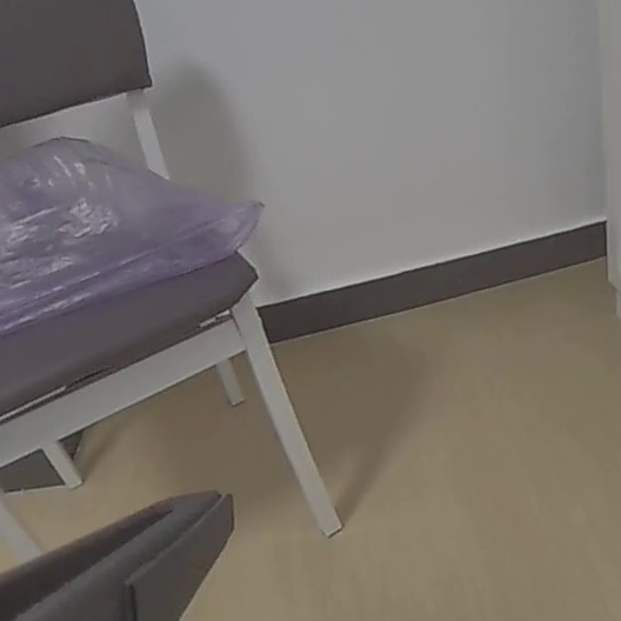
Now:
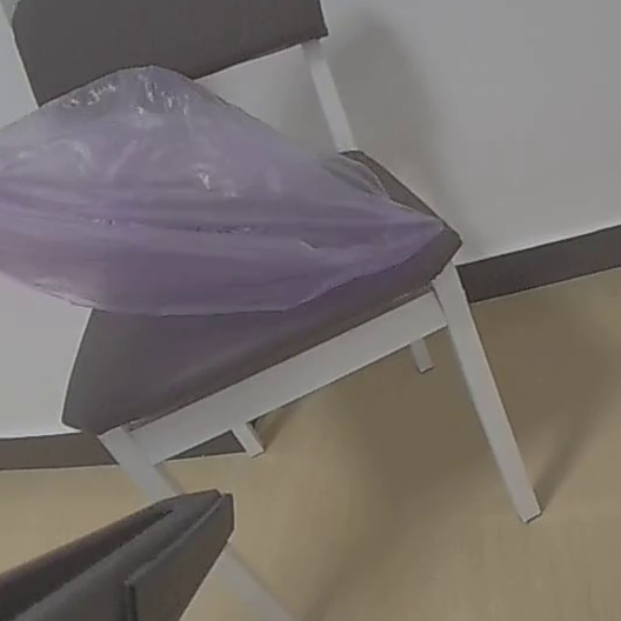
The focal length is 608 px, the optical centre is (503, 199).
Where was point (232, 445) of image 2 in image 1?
[49, 475]
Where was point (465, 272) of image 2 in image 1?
[267, 312]
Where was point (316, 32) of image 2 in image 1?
[141, 82]
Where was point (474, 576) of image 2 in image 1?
[282, 588]
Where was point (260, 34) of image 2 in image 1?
[89, 82]
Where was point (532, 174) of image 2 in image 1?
[337, 221]
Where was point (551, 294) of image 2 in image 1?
[355, 333]
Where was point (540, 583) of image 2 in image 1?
[342, 590]
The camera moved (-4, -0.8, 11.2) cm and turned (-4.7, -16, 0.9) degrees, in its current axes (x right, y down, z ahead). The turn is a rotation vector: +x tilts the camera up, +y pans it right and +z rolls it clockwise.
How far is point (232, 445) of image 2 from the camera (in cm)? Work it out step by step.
Match in image 1: (49, 475)
Lens distortion: too large to triangulate
Depth by eye ≈ 93.7 cm
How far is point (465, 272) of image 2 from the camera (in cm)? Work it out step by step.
Match in image 1: (267, 312)
Lens distortion: too large to triangulate
Depth by eye ≈ 114.2 cm
